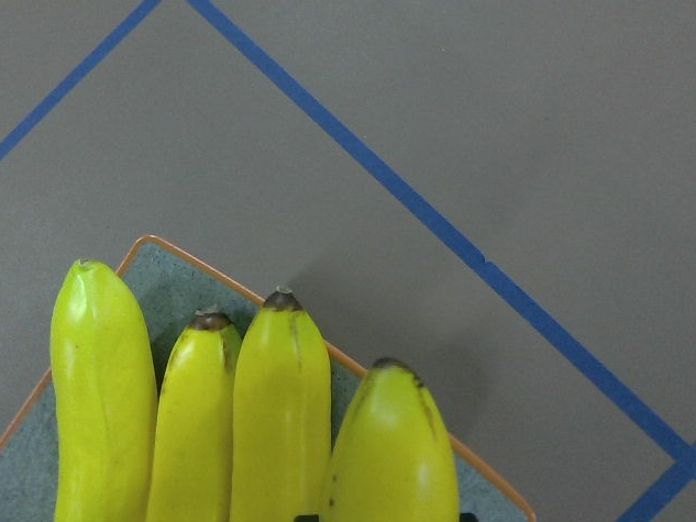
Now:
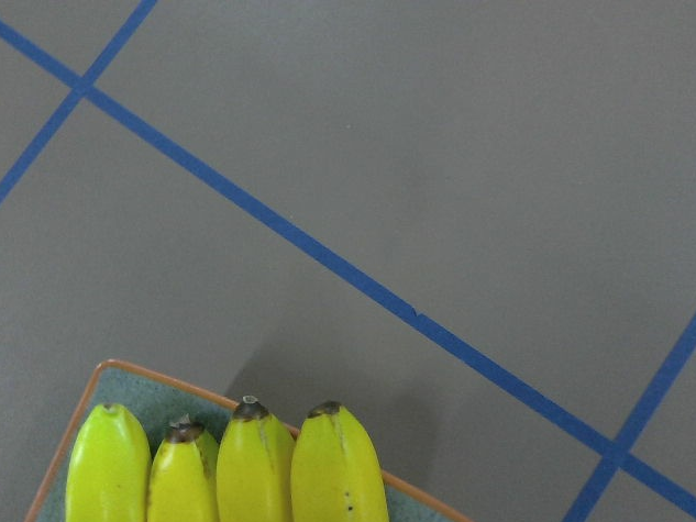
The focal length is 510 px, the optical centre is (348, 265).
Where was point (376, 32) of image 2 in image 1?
out of view
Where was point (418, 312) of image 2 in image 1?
[488, 256]
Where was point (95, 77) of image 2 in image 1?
out of view
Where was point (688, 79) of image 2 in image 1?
out of view
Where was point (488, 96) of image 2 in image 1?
[651, 33]
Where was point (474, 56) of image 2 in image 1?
out of view
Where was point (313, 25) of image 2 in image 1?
out of view
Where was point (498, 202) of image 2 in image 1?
[626, 157]
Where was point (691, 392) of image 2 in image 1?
out of view
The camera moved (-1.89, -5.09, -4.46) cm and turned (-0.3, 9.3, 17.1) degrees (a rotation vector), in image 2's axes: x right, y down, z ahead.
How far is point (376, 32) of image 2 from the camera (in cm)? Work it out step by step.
In image 1: out of view, so can't triangulate
Depth by eye ≈ 34.8 cm
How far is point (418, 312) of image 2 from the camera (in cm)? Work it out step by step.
In image 1: (488, 256)
Lens distortion: small
With the camera's turn undone = (488, 256) rotated by (0.3, -9.3, -17.1) degrees = (394, 226)
Disparity in y = 226 − 312 = -86 px
Pixels from centre = 226 − 265 = -39 px
Depth = (focal length × move down − pixels from centre × move ahead) ÷ disparity = (510 × (-5.09) − (-39) × (-4.46)) ÷ (-86) = (-2595.9 − 173.94) ÷ (-86) = -2769.84 ÷ (-86) = 32.2 cm
